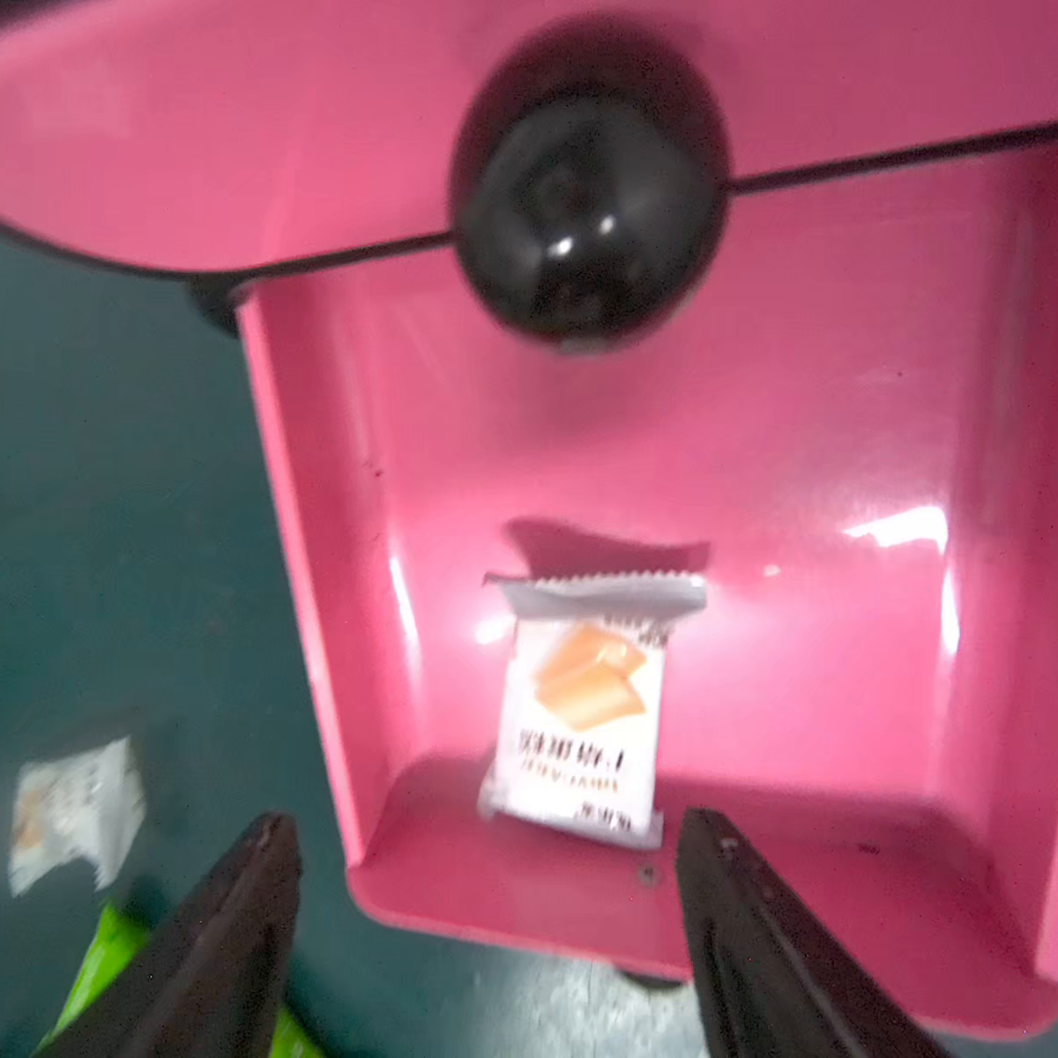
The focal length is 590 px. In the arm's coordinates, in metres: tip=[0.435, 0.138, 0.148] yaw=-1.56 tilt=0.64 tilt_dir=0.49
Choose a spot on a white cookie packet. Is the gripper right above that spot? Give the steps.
White cookie packet: at (571, 777)
Going straight down, the gripper lands at: (558, 740)
Offset right in the image ≈ 0.003 m
Offset up in the image ≈ -0.010 m
Image right, in the arm's axes = (cos(yaw), sin(yaw)) = (cos(-1.56), sin(-1.56)) = (0.011, -1.000)
Image up, in the arm's axes = (-sin(yaw), cos(yaw)) = (1.000, 0.011)
Move = offset right × image right + offset up × image up = 0.003 × (0.011, -1.000) + (-0.010) × (1.000, 0.011) = (-0.010, -0.003) m
New position = tip + move = (0.435, 0.138) + (-0.010, -0.003) = (0.425, 0.135) m
Length of the move = √((-0.010)² + (-0.003)²) = 0.010 m
Lined up (within 0.02 m)? 0.010 < 0.02, so yes
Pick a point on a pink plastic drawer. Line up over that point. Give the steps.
Pink plastic drawer: at (876, 438)
Going straight down, the gripper lands at: (558, 740)
Offset right in the image ≈ 0.078 m
Offset up in the image ≈ 0.072 m
Image right, in the arm's axes = (cos(yaw), sin(yaw)) = (cos(-1.56), sin(-1.56)) = (0.011, -1.000)
Image up, in the arm's axes = (-sin(yaw), cos(yaw)) = (1.000, 0.011)
Move = offset right × image right + offset up × image up = 0.078 × (0.011, -1.000) + 0.072 × (1.000, 0.011) = (0.073, -0.077) m
New position = tip + move = (0.435, 0.138) + (0.073, -0.077) = (0.508, 0.061) m
Length of the move = √(0.073² + (-0.077)²) = 0.106 m
Lined up already (within 0.02 m)? 0.106 ≥ 0.02, so no
